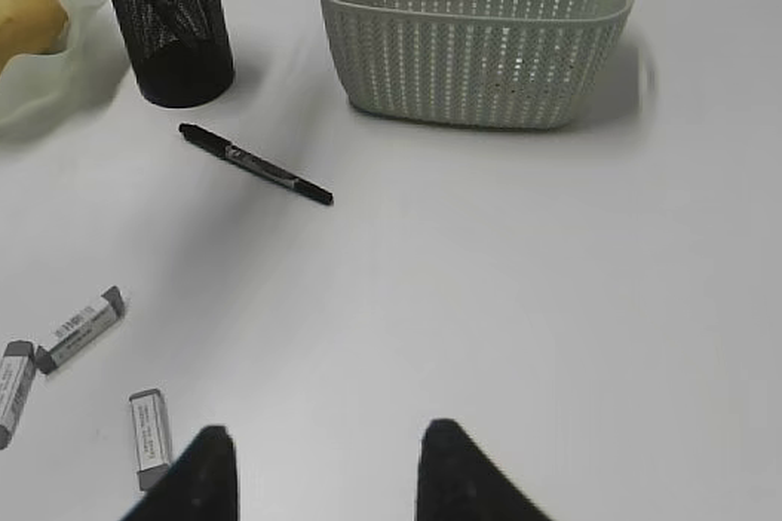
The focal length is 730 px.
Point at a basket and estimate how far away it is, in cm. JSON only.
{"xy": [468, 63], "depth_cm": 46.6}
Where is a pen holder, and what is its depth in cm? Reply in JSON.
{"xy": [177, 37], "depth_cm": 51.3}
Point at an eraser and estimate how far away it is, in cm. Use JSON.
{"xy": [5, 401], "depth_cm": 39.1}
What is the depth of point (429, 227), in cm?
46.2
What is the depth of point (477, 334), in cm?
40.8
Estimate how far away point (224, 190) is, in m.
0.496
